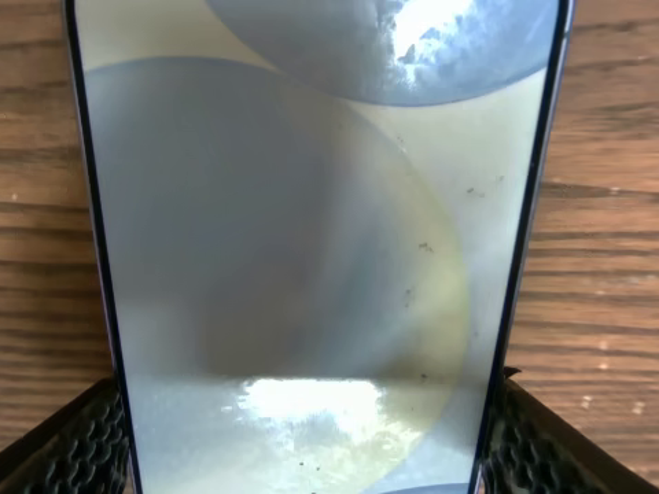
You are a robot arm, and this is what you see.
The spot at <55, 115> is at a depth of 7.6 centimeters.
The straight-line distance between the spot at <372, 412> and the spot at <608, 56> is 7.8 centimeters.
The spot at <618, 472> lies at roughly 6.6 centimeters from the camera.
